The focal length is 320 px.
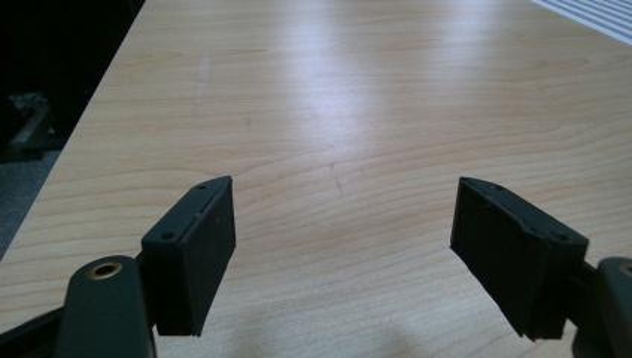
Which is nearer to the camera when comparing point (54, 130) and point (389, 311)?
point (389, 311)

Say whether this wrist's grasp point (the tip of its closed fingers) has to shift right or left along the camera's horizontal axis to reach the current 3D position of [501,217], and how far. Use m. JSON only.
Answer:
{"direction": "right", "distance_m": 0.036}

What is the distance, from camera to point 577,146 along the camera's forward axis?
0.203 meters

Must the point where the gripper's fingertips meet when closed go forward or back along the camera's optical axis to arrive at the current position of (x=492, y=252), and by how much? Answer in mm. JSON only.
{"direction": "back", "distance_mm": 31}

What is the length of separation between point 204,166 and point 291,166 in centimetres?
4.8

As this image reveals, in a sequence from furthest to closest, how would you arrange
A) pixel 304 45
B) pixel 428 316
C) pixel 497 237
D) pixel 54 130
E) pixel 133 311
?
pixel 54 130 > pixel 304 45 > pixel 428 316 > pixel 497 237 > pixel 133 311

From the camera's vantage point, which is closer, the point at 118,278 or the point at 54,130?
the point at 118,278

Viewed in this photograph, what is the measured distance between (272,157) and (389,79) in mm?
128

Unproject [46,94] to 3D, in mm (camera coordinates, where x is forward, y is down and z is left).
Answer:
(1091, -288, 916)

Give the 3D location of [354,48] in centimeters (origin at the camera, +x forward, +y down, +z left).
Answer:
(29.8, -12.1, -3.5)

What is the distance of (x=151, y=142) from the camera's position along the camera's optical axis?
0.191 metres

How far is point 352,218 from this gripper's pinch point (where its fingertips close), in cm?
4.5

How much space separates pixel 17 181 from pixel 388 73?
123.9 centimetres

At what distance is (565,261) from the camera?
0.066 m

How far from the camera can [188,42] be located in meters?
0.295

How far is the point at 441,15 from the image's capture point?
1.231 feet

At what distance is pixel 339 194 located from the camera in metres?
0.167

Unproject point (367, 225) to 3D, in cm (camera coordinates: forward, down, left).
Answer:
(15.3, 2.2, -2.4)

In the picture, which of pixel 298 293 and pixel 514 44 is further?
pixel 514 44

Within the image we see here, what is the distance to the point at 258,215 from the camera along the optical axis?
0.156m

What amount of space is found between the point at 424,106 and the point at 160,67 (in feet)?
0.678

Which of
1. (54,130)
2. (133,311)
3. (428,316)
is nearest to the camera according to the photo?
(133,311)

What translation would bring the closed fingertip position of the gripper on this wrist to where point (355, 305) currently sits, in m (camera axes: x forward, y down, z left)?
(0.013, 0.042, -0.006)

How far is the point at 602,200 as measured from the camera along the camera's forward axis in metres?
0.171

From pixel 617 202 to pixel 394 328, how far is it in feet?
0.480

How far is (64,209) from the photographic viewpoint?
0.154 m

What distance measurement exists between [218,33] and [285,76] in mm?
110
